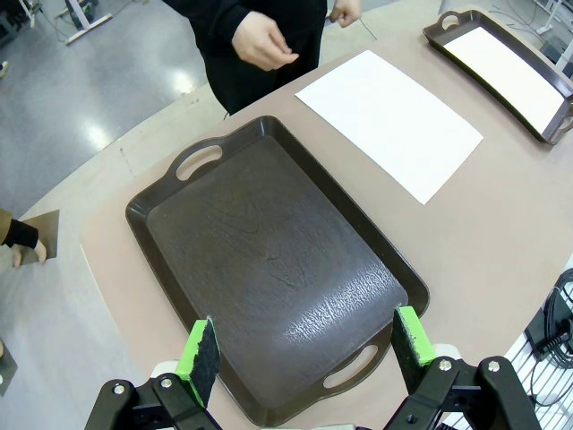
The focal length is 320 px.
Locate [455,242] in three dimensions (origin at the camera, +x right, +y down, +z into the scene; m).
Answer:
(0.265, 0.039, 0.449)

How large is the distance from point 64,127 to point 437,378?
7.889ft

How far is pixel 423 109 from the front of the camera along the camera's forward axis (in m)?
0.544

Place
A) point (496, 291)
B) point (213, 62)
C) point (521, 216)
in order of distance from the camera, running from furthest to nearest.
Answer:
point (213, 62), point (521, 216), point (496, 291)

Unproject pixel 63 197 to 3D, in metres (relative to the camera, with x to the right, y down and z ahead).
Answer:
(-1.282, -0.115, 1.581)

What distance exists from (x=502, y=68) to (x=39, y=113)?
2.770 metres

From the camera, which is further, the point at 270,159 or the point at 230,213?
the point at 270,159

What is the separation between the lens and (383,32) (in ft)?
6.221

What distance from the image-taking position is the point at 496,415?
68mm

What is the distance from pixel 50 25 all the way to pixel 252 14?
3.666 metres

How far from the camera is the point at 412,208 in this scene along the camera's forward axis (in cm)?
47.3

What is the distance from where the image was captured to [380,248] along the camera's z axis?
1.439ft

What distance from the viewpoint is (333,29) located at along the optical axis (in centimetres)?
196.0

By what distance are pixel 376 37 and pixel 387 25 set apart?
0.625 feet

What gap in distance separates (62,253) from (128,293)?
1.381 m

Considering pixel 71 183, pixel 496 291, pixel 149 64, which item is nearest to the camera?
pixel 496 291

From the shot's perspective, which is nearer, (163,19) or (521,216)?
(521,216)

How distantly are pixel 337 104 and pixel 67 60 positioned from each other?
2754mm

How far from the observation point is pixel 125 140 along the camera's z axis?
169.3 centimetres

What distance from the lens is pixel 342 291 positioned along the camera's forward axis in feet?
1.408

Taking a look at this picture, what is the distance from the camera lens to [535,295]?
40.5cm

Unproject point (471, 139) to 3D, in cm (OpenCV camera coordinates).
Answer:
(34.9, -14.4, 51.7)

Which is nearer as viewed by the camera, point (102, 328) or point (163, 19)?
point (102, 328)
